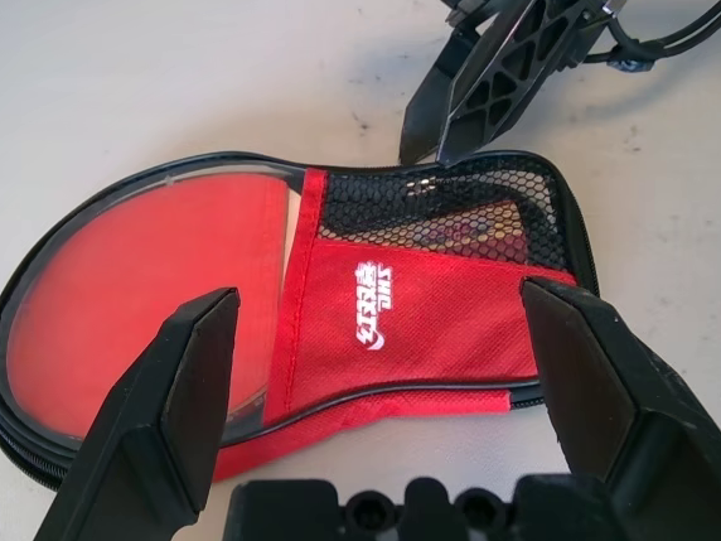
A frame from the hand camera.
The distance from the camera to the paddle at (143, 307) is 23 centimeters.
The point at (561, 351) appears at a camera distance of 10 centimeters.
The z-distance from the camera to the point at (309, 501) is 6 centimeters.
The camera is separated from the point at (659, 464) by 7 centimeters.
The distance between the camera and the point at (585, 459) comes out to 9 centimeters.
A string stretched from the point at (561, 351) to the point at (301, 201) would measure 18 centimeters.
The distance from the camera to the point at (570, 304) is 10 centimeters.
Of the point at (163, 377) and the point at (301, 201), the one in front from the camera's view is the point at (163, 377).
